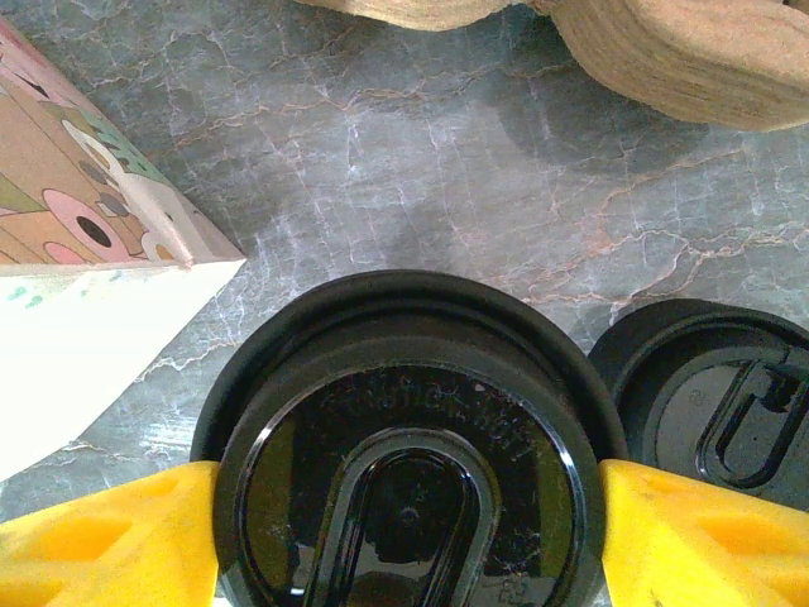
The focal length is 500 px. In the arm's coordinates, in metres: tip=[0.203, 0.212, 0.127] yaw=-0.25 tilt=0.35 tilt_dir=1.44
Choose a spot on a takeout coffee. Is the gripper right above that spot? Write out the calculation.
Takeout coffee: at (405, 505)
Where the gripper would land: (411, 485)
Offset right in the picture ~ -0.001 m
Offset up in the picture ~ -0.001 m
Picture right, in the arm's axes = (cos(yaw), sin(yaw)) = (cos(-0.25), sin(-0.25)) = (0.969, -0.247)
Picture up, in the arm's axes = (-sin(yaw), cos(yaw)) = (0.247, 0.969)
Move = offset right * picture right + offset up * picture up = -0.001 * (0.969, -0.247) + (-0.001) * (0.247, 0.969) = (-0.001, -0.001) m
New position = tip + move = (0.203, 0.212) + (-0.001, -0.001) = (0.202, 0.211) m
Length of the move = sqrt((-0.001)**2 + (-0.001)**2) = 0.001 m
Lined up (within 0.02 m)? 0.001 < 0.02, so yes
